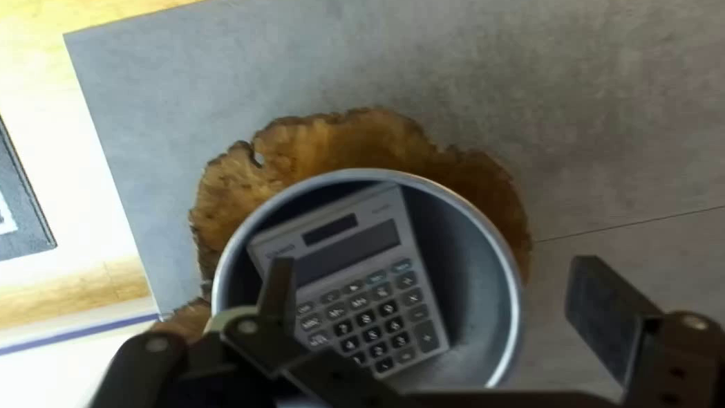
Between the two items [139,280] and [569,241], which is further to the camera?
[139,280]

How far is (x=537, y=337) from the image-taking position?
0.423 metres

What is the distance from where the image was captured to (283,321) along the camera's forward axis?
0.411ft

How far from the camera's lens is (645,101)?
38.0 cm

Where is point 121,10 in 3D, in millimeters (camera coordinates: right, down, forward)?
(-609, -491, 1270)

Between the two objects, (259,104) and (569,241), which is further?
(569,241)

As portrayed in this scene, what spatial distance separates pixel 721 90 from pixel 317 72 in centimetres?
28.9

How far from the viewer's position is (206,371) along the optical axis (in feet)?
0.353

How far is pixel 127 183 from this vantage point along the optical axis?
386 millimetres

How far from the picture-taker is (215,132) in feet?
1.236

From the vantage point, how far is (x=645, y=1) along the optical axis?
1.191ft

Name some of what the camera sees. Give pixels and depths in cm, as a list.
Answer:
- calculator (367, 294): 33.8 cm
- bowl (479, 300): 33.6 cm
- plate (367, 137): 33.0 cm

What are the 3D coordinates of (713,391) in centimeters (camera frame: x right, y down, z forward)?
(6.0, 3.2, 9.0)

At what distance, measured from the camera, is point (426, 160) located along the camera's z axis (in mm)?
334

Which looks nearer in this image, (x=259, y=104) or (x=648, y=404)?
(x=648, y=404)

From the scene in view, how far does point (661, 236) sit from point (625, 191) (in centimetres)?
4.9

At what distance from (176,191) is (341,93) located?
0.148m

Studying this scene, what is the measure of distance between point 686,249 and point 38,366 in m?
1.231
